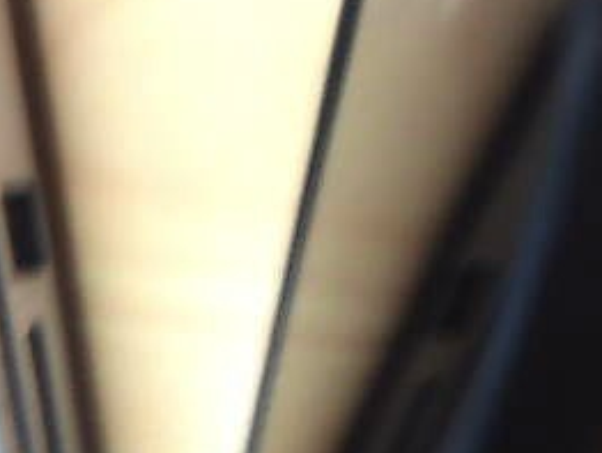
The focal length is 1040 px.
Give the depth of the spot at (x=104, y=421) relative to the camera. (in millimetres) 177 millimetres.
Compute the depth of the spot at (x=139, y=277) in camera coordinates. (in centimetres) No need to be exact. 17 centimetres.
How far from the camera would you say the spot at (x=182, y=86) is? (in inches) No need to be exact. 6 inches.
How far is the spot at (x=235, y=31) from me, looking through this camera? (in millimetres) 148 millimetres.
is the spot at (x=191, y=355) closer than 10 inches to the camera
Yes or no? Yes.
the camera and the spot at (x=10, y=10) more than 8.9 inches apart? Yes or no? No.
